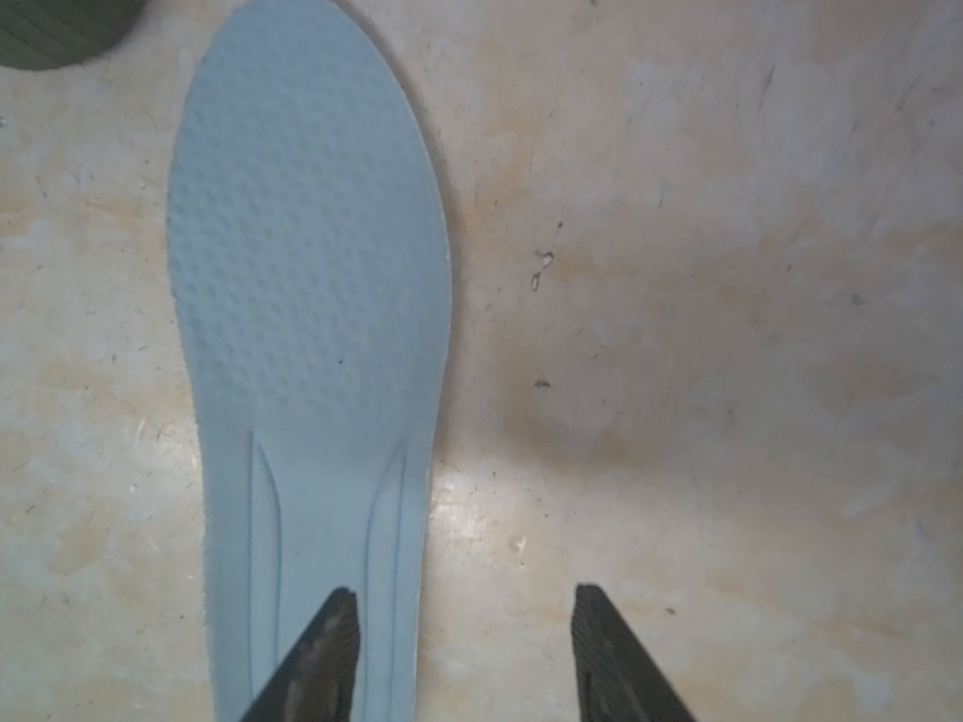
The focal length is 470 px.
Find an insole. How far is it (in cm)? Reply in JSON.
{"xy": [315, 246], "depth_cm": 14.0}
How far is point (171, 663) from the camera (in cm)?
16.1
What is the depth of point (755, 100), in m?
0.135
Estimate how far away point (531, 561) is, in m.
0.153
